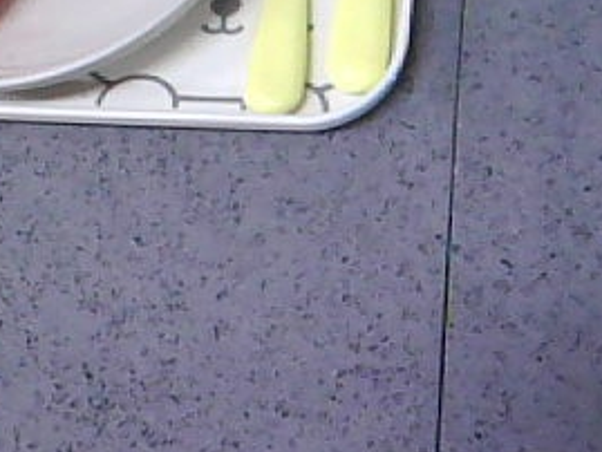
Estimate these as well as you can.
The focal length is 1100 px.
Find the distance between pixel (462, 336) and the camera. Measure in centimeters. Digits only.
36
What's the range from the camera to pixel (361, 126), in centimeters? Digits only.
39
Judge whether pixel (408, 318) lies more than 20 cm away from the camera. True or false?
True.
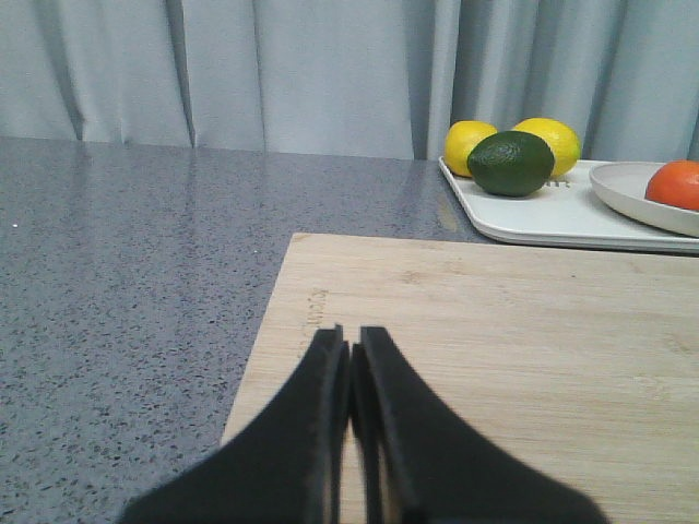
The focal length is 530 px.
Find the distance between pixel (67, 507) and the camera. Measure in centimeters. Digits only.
19
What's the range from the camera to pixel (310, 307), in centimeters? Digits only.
29
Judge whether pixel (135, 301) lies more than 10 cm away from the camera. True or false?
True.
